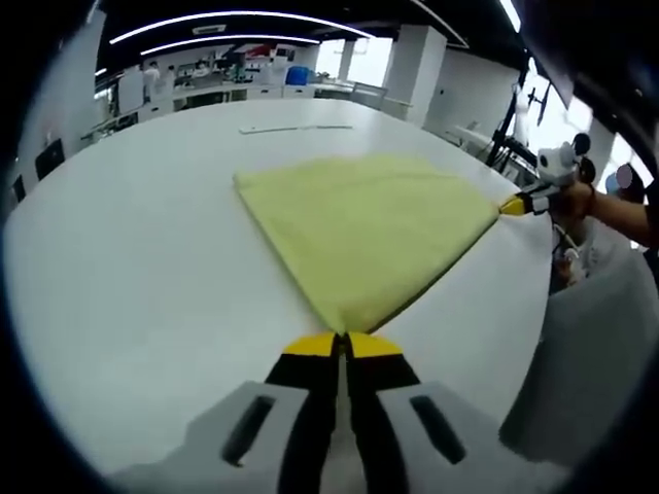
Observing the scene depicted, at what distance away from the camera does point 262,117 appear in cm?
51.6

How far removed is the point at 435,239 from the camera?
0.216 m

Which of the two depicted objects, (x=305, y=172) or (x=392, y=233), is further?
(x=305, y=172)

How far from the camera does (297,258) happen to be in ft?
0.553

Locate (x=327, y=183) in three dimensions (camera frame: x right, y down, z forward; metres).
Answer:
(-0.014, -0.076, 0.267)

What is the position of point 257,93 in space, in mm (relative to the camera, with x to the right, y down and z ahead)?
(-874, -1615, 1801)

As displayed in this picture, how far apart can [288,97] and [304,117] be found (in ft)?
6.642

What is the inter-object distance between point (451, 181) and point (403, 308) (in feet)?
1.005

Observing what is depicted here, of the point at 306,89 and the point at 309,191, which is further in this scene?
the point at 306,89

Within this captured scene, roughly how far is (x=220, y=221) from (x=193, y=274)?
0.215 feet

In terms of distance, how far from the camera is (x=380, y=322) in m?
0.141

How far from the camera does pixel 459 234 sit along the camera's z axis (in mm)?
233

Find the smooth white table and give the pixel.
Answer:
[135,256]

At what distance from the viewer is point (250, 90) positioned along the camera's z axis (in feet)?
5.688

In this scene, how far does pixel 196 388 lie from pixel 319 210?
7.47 inches

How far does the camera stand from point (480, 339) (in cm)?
14.1

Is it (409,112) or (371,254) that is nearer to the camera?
(371,254)

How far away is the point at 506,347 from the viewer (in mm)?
135
